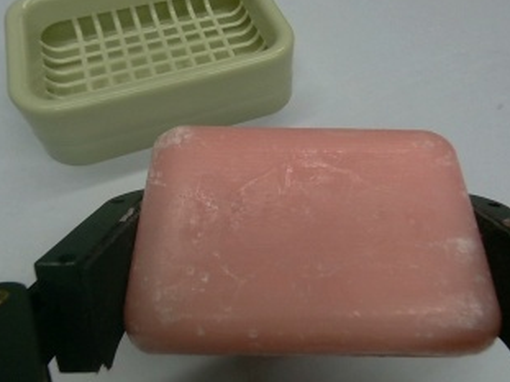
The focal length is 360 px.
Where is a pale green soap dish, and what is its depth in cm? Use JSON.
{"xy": [135, 63], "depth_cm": 17.5}
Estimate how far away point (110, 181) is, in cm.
15.7
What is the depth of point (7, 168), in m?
0.158
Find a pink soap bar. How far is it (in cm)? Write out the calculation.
Position in the image: (309, 254)
Edge pixels: (137, 240), (481, 242)
Apparent span = √((481 − 137)² + (242 − 240)²) = 344 px
True span ≈ 7.1 cm
Depth = focal length × true span / apparent span = 360 × 7.1 / 344 = 7.4 cm
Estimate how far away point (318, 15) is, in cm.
22.0
